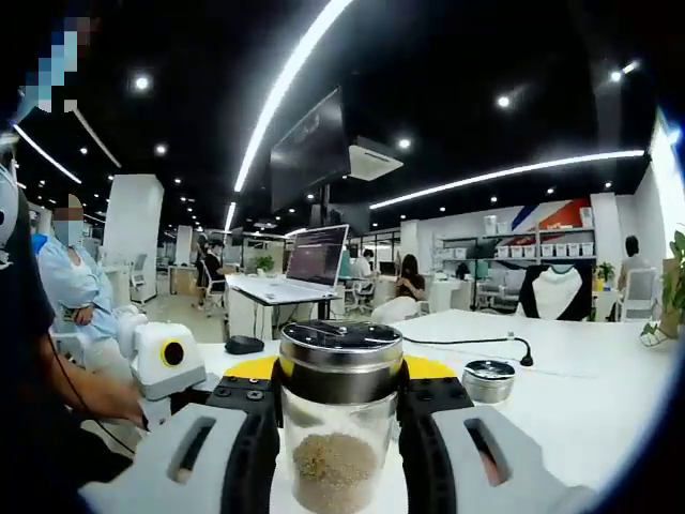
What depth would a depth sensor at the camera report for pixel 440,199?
About 4.8 meters.
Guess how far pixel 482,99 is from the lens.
About 1.8 meters.
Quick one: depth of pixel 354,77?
About 1.8 meters.
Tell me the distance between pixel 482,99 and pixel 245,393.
About 3.1 meters.
